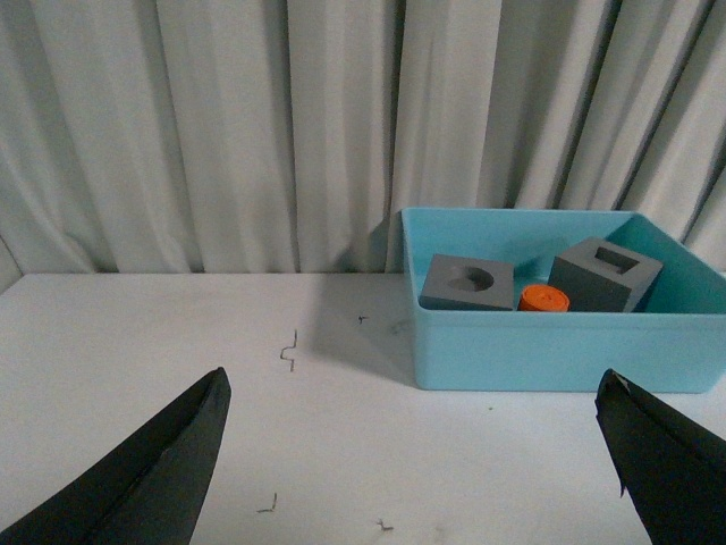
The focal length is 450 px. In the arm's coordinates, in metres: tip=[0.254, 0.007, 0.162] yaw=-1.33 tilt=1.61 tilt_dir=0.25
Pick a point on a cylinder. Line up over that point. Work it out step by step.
Cylinder: at (545, 298)
Going straight down, the gripper lands: below the picture
Gap right in the picture: about 0.187 m
Gap up in the picture: about 0.329 m
Picture right, in the arm's axes = (cos(yaw), sin(yaw)) = (cos(-1.33), sin(-1.33)) = (0.238, -0.971)
Picture up, in the arm's axes = (-sin(yaw), cos(yaw)) = (0.971, 0.238)
Move = gap right * picture right + gap up * picture up = 0.187 * (0.238, -0.971) + 0.329 * (0.971, 0.238) = (0.364, -0.103) m
Target = tip + move = (0.254, 0.007) + (0.364, -0.103) = (0.618, -0.096) m
Length of the move = sqrt(0.364^2 + (-0.103)^2) = 0.378 m
Lined up to begin with (within 0.02 m)? 0.378 >= 0.02, so no
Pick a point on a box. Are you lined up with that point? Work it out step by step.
Box: at (545, 346)
Going straight down, the gripper lands: below the picture
Gap right in the picture: about 0.166 m
Gap up in the picture: about 0.260 m
Picture right, in the arm's axes = (cos(yaw), sin(yaw)) = (cos(-1.33), sin(-1.33)) = (0.238, -0.971)
Picture up, in the arm's axes = (-sin(yaw), cos(yaw)) = (0.971, 0.238)
Move = gap right * picture right + gap up * picture up = 0.166 * (0.238, -0.971) + 0.260 * (0.971, 0.238) = (0.292, -0.099) m
Target = tip + move = (0.254, 0.007) + (0.292, -0.099) = (0.546, -0.092) m
Length of the move = sqrt(0.292^2 + (-0.099)^2) = 0.308 m
Lined up (within 0.02 m)? 0.308 >= 0.02, so no
